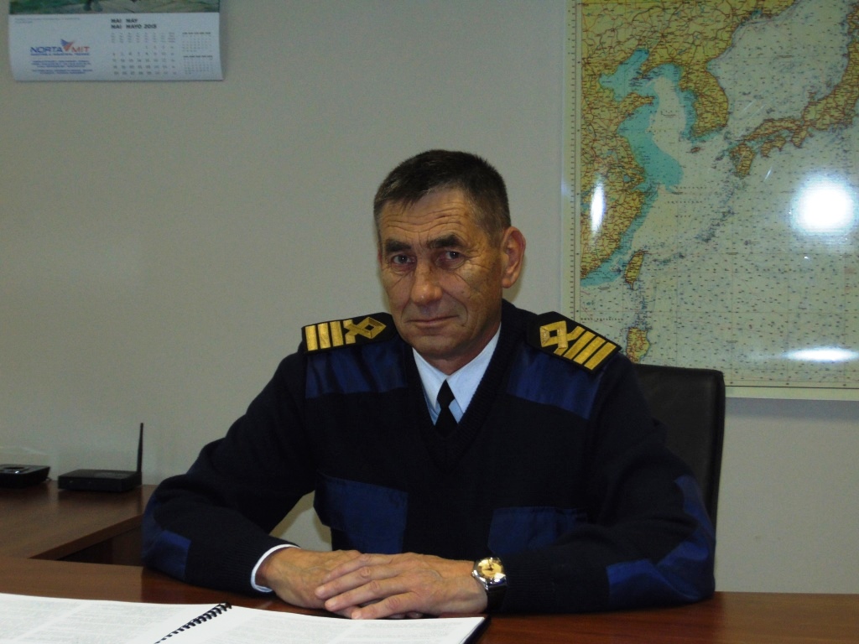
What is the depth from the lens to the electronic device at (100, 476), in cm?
300.3
